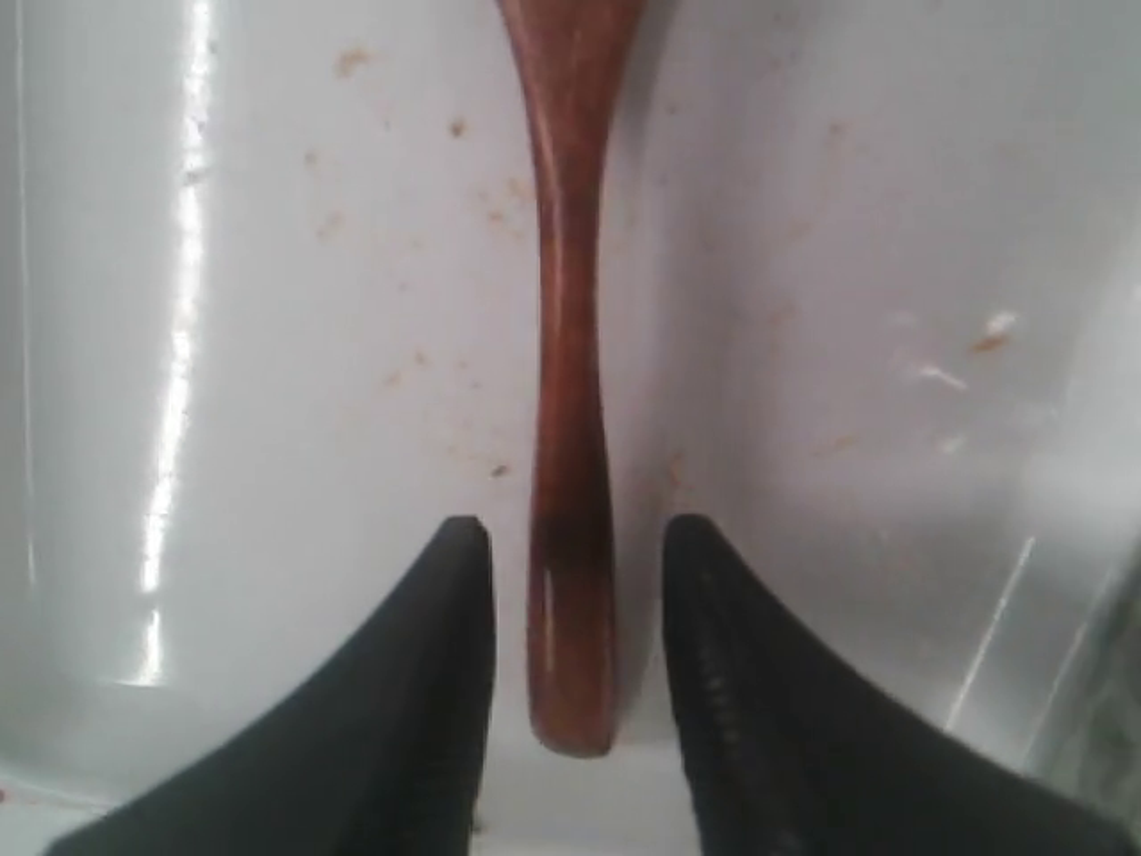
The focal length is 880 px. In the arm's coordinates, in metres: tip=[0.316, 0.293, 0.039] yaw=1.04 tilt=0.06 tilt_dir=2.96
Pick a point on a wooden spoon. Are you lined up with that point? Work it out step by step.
Wooden spoon: at (573, 43)
Where the gripper would land: (564, 618)
Gap right in the image ≈ 0.000 m
Gap up in the image ≈ 0.074 m
Image right, in the arm's axes = (cos(yaw), sin(yaw)) = (cos(1.04), sin(1.04)) = (0.506, 0.862)
Image up, in the arm's axes = (-sin(yaw), cos(yaw)) = (-0.862, 0.506)
Move = gap right × image right + gap up × image up = 0.000 × (0.506, 0.862) + 0.074 × (-0.862, 0.506) = (-0.064, 0.037) m
Target = tip + move = (0.316, 0.293) + (-0.064, 0.037) = (0.252, 0.330) m
Length of the move = √((-0.064)² + 0.037²) = 0.074 m
Lined up (within 0.02 m)? 0.074 ≥ 0.02, so no
